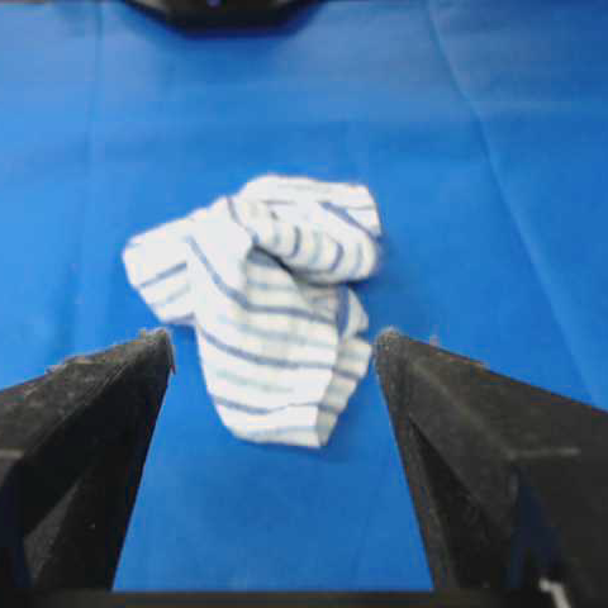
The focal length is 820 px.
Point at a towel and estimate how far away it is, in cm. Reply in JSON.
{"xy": [252, 271], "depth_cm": 40.1}
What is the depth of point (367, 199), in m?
0.53
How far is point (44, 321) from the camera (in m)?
0.47
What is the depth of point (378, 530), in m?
0.38
